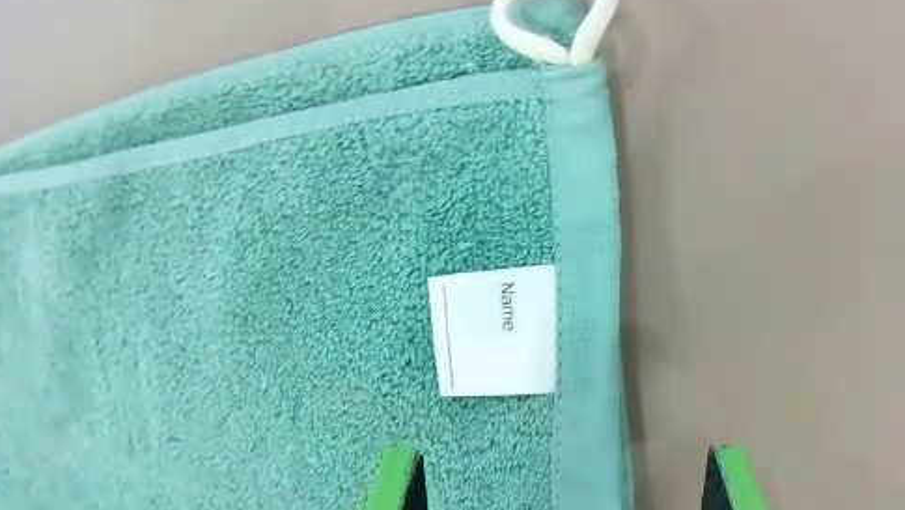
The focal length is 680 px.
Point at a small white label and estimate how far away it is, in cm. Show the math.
Location: (495, 314)
Edge pixels: (432, 333), (556, 329)
Apparent size = √((556 - 432)² + (333 - 329)²) = 124 px
Actual size ≈ 3.3 cm
Distance from the camera = focal length × actual size / apparent size = 680 × 3.3 / 124 = 18.1 cm
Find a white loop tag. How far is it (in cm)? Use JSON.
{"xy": [529, 43], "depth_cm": 15.9}
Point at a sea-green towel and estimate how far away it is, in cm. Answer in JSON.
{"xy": [193, 355], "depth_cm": 20.4}
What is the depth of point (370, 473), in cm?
19.4
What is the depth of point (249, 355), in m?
0.199
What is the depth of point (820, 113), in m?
0.155
